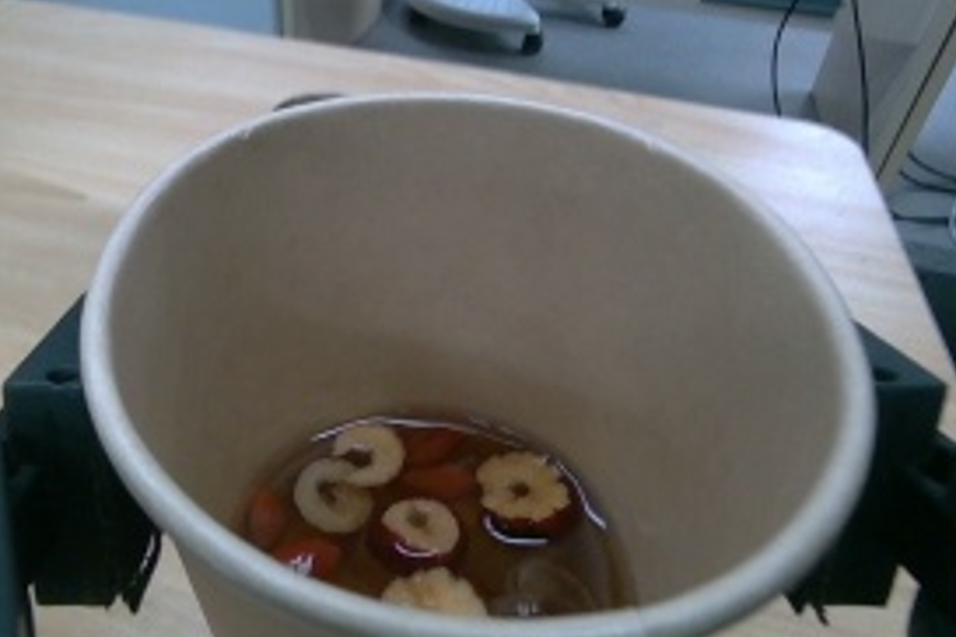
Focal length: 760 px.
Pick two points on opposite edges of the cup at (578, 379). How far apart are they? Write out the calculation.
Actual span ≈ 6.8 cm
Opposite edges: (85, 379), (866, 379)
Apparent span = 866 - 85 = 781 px
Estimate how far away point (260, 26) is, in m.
1.573
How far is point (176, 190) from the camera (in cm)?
8.6
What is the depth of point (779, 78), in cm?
184.3
